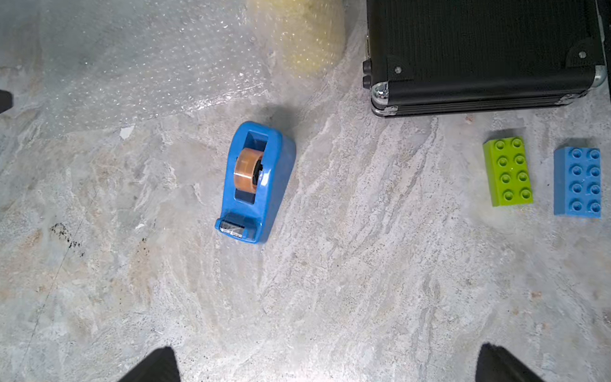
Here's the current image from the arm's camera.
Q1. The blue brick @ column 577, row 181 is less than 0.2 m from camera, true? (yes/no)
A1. no

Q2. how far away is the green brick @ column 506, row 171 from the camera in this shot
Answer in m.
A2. 0.307 m, roughly.

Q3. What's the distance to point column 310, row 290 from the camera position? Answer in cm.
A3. Point column 310, row 290 sits about 34.6 cm away.

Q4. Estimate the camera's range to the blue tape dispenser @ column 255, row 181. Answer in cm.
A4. Around 32.3 cm.

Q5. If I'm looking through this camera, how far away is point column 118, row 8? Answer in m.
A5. Approximately 0.424 m.

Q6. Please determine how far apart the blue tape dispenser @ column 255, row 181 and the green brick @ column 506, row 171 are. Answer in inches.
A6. 10.1 in

